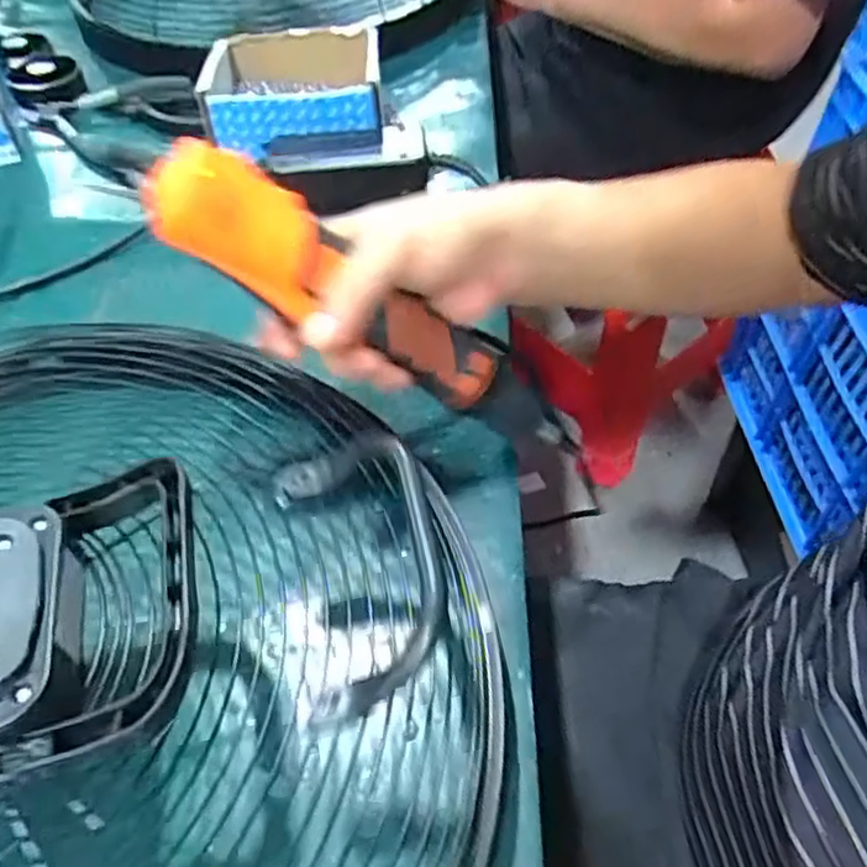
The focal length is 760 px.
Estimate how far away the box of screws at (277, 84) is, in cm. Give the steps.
Endpoints: (195, 91), (380, 91)
Actual size ≈ 15.3 cm
Apparent size = 380 - 195 = 185 px
Depth = focal length · actual size / apparent size = 760 · 15.3 / 185 = 62.9 cm
